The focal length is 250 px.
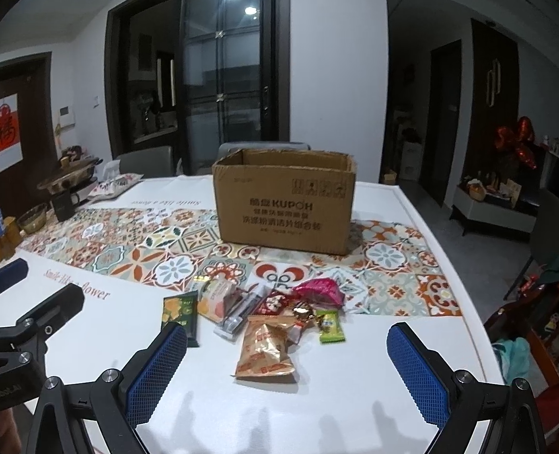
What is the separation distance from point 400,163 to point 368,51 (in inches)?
98.72

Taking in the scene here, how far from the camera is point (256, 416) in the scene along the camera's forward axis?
186mm

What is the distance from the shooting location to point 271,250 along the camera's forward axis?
17.27 inches

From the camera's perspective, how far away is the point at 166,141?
250.0cm

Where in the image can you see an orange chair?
(558, 327)

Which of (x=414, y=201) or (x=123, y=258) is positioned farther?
(x=414, y=201)

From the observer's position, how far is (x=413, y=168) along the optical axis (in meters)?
3.247

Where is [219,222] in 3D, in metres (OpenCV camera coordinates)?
(-0.109, -0.009, 0.442)

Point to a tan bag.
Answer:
(265, 351)

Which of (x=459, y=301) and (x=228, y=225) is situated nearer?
(x=459, y=301)

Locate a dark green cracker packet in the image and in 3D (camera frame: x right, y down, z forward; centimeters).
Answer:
(180, 315), at (-13.0, 11.2, 28.5)

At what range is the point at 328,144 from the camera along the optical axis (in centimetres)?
148.8

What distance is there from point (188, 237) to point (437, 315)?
478mm

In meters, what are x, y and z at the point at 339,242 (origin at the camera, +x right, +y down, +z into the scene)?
(0.101, 0.025, 0.406)

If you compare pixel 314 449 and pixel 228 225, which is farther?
pixel 228 225

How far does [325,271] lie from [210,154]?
1654mm

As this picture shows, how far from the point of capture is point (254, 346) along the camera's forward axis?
9.02 inches

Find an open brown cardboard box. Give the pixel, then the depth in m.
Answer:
[285,201], 0.390 m

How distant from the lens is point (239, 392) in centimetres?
21.0

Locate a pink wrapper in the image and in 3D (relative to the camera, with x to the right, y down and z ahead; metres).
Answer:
(318,290), at (0.050, 0.080, 0.300)

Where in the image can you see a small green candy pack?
(331,327)

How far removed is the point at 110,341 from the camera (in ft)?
0.829

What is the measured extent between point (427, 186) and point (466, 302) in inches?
129.43
